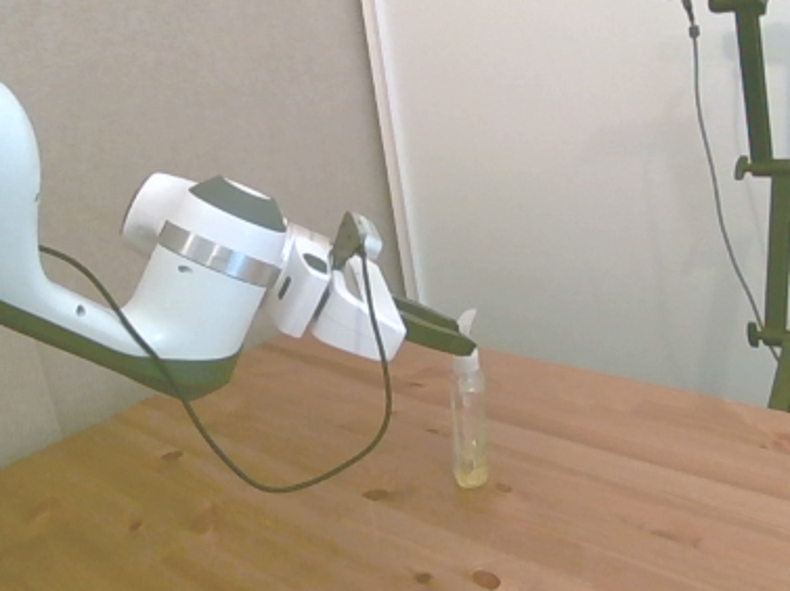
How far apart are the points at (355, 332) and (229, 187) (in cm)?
16.6
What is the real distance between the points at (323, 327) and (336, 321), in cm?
1.3
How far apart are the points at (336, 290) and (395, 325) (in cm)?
6.1
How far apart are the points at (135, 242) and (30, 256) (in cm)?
18.9
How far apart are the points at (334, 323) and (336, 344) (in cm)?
1.9
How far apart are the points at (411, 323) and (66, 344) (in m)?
0.326
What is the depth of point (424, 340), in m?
0.817
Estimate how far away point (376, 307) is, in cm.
75.7
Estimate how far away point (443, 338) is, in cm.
82.4
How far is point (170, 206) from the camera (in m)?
0.679
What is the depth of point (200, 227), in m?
0.644
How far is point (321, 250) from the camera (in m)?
0.767
